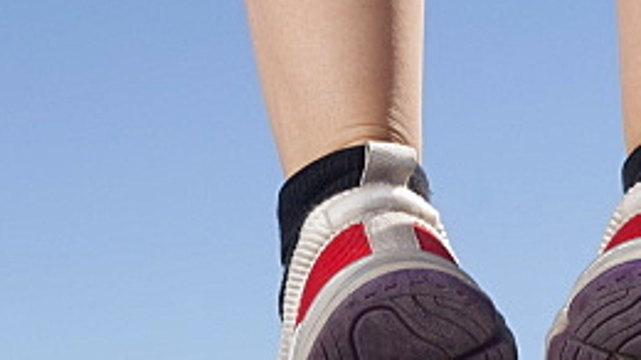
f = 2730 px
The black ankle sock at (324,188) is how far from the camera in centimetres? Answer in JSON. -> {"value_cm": 105.3}
